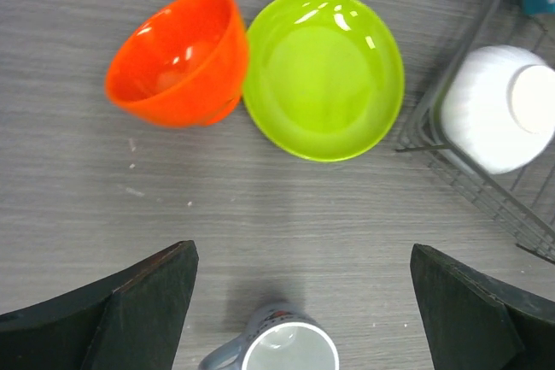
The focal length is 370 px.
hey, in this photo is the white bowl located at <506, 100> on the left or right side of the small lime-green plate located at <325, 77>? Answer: right
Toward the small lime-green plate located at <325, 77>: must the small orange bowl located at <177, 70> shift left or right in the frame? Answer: right
